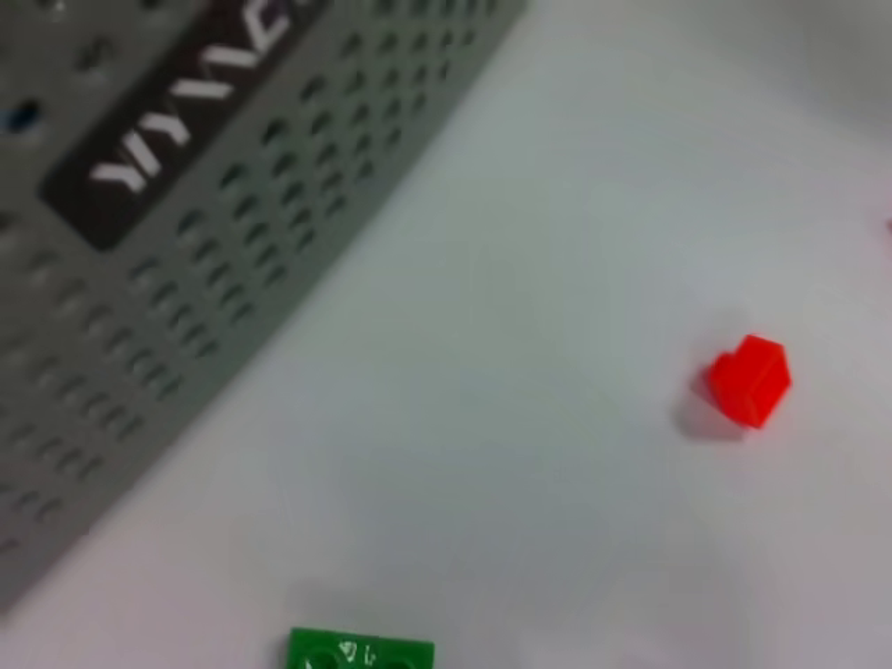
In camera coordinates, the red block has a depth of 20 centimeters.
